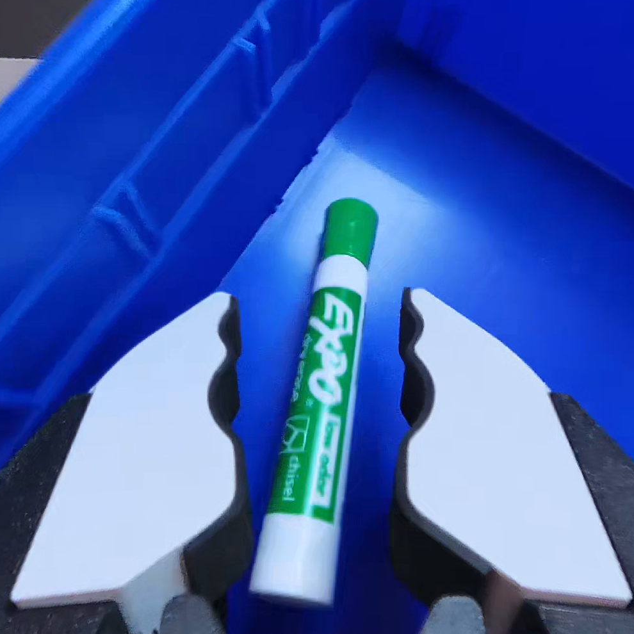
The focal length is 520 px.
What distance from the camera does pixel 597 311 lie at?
0.186 metres

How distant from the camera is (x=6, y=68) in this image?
0.187 m

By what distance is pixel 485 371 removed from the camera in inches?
3.84

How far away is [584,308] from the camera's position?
18.6 cm

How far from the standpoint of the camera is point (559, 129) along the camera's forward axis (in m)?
0.195

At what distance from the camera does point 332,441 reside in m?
0.126

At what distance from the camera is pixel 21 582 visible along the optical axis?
2.46 inches
